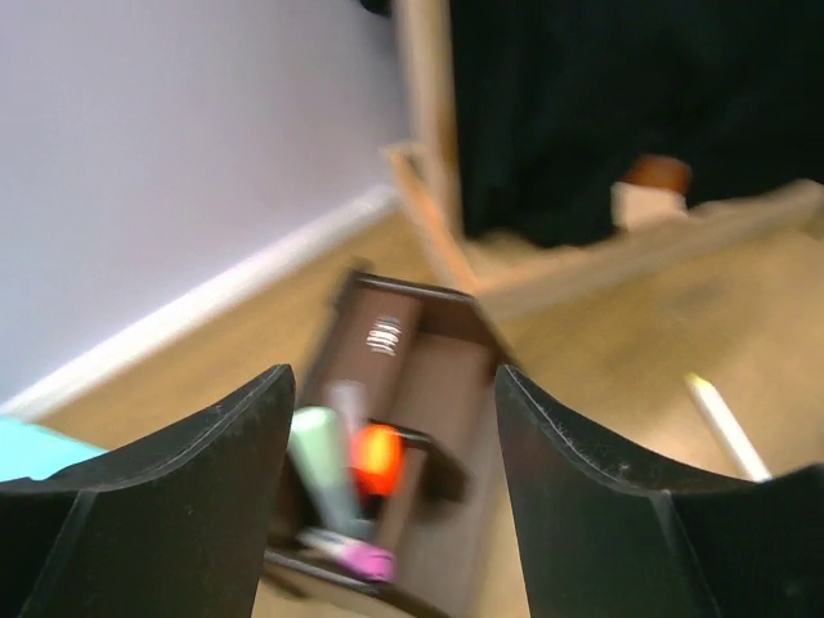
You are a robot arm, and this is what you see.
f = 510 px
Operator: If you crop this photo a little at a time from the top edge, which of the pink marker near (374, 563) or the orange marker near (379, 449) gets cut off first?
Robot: the orange marker
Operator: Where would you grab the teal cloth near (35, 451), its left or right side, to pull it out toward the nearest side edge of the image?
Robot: left
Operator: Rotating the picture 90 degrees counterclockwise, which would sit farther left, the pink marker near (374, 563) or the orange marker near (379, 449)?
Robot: the orange marker
